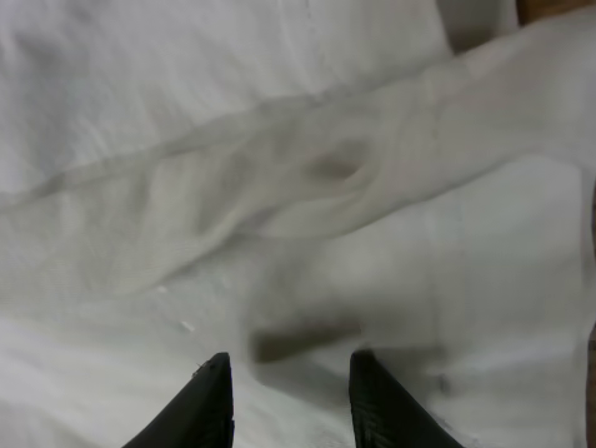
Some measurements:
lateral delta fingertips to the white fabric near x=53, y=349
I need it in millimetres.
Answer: Left: 76 mm.
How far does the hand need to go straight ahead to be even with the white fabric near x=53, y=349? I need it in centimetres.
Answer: 2.4 cm.
